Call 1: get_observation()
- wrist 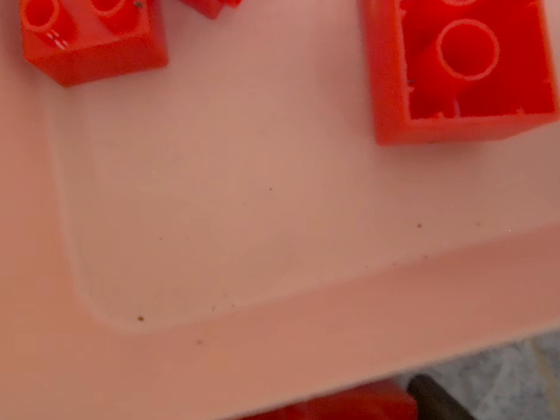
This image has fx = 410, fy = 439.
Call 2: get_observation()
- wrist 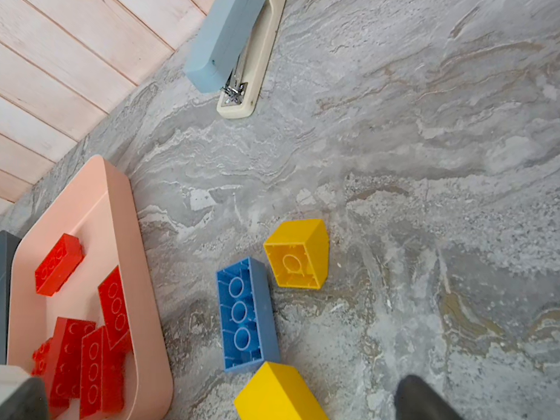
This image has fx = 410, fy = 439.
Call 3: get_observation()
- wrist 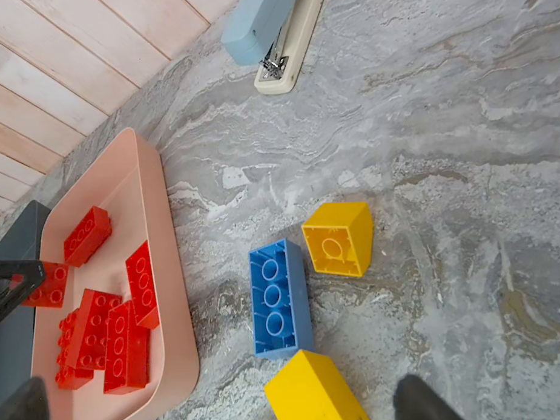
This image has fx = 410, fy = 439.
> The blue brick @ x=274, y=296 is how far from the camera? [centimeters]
That's 27.2 cm.
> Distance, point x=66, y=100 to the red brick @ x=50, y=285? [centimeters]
Best guess: 36.7 cm.
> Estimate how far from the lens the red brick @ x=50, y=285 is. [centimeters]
Depth: 30.7 cm.
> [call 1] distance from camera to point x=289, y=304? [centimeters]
Its depth is about 10.1 cm.
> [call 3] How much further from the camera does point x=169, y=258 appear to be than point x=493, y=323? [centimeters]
12.6 cm, approximately.
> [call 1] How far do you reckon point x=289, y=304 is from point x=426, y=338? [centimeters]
Approximately 3.5 cm.
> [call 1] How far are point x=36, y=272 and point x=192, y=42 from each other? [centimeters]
They're about 6.8 cm apart.
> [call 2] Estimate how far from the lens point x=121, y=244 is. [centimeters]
I'd say 35.3 cm.
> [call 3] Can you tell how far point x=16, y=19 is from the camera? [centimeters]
45.7 cm, roughly.
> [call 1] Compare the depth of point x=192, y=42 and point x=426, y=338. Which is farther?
The farther one is point x=192, y=42.
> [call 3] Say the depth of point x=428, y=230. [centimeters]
24.5 cm from the camera.
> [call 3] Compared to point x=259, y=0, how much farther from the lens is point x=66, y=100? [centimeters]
Approximately 25.9 cm.
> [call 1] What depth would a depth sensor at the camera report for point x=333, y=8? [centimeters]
11.1 cm.
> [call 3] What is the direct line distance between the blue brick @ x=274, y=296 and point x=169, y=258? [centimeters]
Straight line: 11.5 cm.
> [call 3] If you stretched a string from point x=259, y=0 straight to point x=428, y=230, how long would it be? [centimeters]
Roughly 20.4 cm in a straight line.
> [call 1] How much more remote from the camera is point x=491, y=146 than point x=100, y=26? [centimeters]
By about 2.8 cm.
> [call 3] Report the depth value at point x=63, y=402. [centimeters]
Approximately 8.4 cm.
